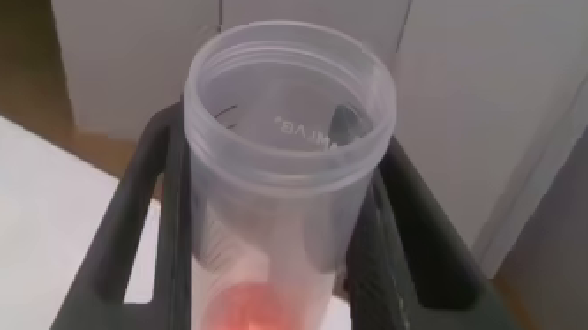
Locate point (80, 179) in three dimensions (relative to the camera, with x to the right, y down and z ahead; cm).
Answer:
(-19.6, 1.3, 50.6)

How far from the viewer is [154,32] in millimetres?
1309

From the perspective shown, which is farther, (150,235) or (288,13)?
(288,13)

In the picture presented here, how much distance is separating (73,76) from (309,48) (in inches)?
57.29

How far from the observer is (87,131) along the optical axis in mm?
1578

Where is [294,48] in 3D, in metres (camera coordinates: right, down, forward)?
(0.000, -0.023, 0.114)

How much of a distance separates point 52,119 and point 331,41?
67.36 inches

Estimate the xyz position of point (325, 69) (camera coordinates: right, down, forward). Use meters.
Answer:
(0.006, -0.019, 0.115)

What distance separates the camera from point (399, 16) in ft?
3.538

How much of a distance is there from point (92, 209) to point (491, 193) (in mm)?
622

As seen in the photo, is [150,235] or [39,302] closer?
[39,302]

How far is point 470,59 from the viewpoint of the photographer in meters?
0.913

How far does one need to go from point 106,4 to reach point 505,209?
0.938m

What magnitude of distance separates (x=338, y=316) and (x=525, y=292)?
0.959m

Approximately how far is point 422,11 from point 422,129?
0.684 ft

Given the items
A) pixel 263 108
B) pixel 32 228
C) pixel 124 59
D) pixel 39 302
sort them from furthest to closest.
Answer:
pixel 124 59
pixel 32 228
pixel 39 302
pixel 263 108

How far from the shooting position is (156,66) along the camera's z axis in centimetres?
137.5

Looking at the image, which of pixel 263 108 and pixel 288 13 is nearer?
pixel 263 108

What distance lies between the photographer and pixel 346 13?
3.664 ft

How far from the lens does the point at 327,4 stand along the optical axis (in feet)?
3.680

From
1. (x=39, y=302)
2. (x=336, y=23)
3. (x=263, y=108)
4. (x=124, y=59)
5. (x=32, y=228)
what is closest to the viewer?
(x=263, y=108)

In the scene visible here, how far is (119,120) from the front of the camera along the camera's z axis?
60.06 inches

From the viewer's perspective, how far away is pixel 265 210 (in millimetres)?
98
